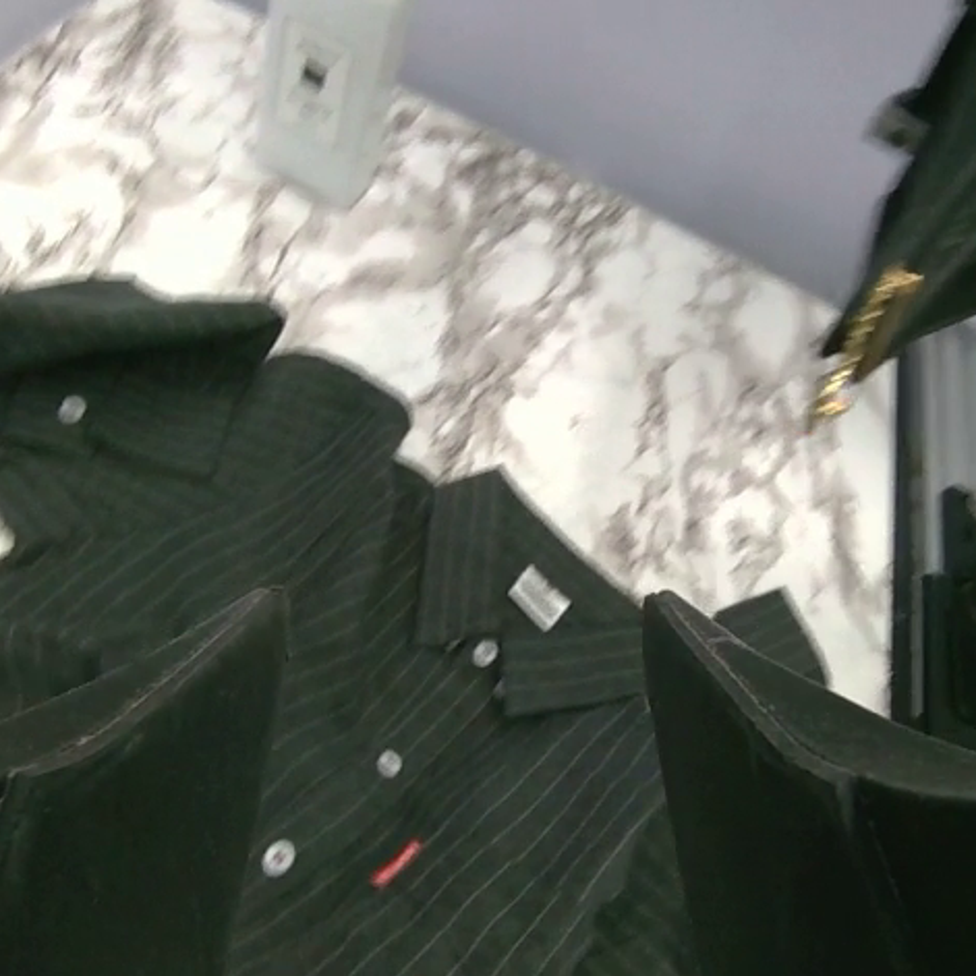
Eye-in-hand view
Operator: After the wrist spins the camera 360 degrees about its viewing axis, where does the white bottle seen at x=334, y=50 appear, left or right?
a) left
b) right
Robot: a
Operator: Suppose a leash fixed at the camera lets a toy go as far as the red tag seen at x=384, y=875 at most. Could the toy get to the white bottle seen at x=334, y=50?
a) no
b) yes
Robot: a
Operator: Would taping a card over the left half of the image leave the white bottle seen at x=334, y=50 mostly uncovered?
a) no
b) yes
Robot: a
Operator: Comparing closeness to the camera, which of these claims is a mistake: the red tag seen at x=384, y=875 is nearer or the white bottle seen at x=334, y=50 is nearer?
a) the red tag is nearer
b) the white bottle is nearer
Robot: b
